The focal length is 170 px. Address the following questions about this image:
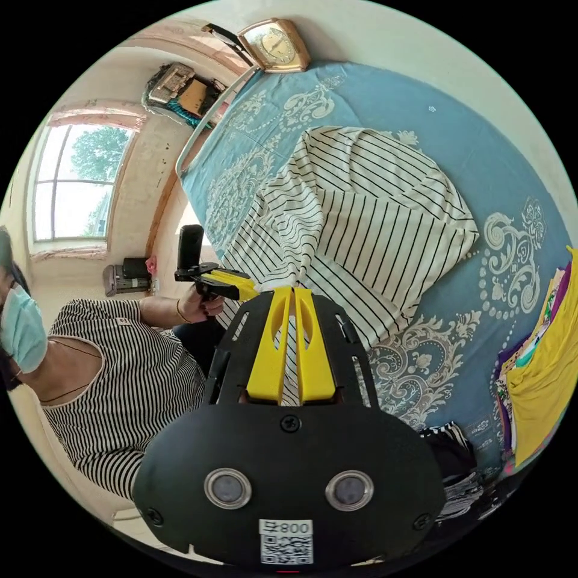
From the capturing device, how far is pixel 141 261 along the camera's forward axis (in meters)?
3.253

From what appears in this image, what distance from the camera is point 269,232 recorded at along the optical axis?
1.739 ft

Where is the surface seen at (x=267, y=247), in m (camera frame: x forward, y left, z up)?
(0.537, 0.068, 0.154)

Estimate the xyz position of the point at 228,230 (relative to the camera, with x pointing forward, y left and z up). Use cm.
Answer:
(65.2, 24.7, 26.5)

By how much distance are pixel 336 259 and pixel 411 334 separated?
0.259 meters

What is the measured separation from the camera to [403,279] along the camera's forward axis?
0.327 m

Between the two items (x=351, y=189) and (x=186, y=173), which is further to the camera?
(x=186, y=173)

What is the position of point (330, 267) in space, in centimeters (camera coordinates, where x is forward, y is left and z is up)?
(42.3, -10.9, 7.0)

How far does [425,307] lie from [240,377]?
1.354 ft

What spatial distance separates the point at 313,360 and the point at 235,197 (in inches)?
29.22

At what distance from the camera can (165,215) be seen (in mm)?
2874

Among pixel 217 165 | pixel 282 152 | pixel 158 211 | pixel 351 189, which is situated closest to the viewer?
pixel 351 189

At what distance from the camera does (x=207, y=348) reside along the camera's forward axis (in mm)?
595

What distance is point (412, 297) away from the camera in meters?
0.311

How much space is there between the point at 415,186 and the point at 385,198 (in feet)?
0.294

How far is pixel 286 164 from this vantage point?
0.479m

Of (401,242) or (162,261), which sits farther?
(162,261)

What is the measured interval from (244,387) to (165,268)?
3.818m

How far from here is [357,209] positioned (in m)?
0.371

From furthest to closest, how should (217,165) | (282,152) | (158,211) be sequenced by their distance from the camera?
(158,211) → (217,165) → (282,152)

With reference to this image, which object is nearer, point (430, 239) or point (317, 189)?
point (430, 239)

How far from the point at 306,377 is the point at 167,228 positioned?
155.70 inches

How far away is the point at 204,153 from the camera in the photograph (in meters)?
0.774
